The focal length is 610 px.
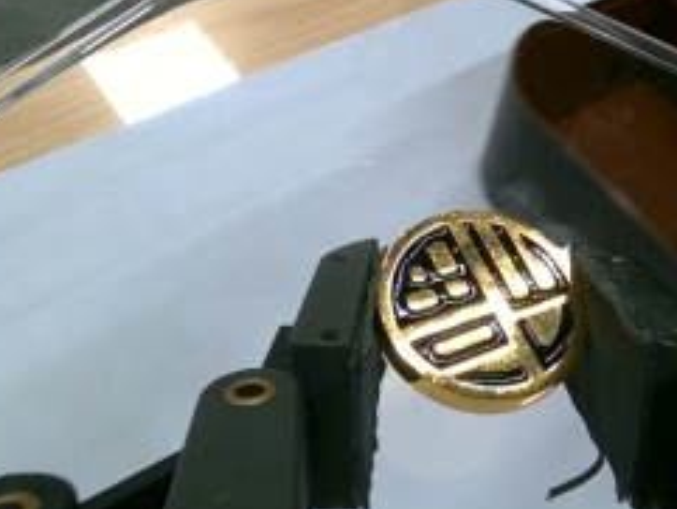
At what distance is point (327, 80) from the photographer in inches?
12.42

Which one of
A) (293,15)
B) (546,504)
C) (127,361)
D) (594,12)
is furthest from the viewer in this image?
(293,15)

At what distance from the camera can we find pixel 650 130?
0.960 feet

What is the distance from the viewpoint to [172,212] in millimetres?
273

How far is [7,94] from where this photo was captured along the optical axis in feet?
1.08

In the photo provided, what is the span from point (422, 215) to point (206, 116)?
0.12m

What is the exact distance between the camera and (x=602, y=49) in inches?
11.21

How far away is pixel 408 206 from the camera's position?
0.896 feet

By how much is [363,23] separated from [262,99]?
84 mm

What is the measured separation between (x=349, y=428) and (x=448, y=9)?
1.055ft

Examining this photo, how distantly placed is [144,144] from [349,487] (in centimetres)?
24.6

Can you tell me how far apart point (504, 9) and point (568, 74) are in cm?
8.3

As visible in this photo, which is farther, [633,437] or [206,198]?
[206,198]

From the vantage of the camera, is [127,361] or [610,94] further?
[610,94]

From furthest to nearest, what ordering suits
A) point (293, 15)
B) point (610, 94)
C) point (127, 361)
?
1. point (293, 15)
2. point (610, 94)
3. point (127, 361)

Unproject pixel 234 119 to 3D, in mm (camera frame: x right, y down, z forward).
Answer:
(-48, -64, 301)

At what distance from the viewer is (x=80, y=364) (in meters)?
0.24

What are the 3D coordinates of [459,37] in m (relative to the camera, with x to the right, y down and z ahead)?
(0.068, -0.120, 0.334)

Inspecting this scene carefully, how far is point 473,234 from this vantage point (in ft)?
0.33

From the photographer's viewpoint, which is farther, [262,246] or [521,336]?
[262,246]

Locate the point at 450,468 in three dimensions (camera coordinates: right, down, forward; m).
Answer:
(0.040, 0.076, 0.214)

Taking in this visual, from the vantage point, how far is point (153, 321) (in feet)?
0.81

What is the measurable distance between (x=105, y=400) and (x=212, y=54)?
7.57 inches
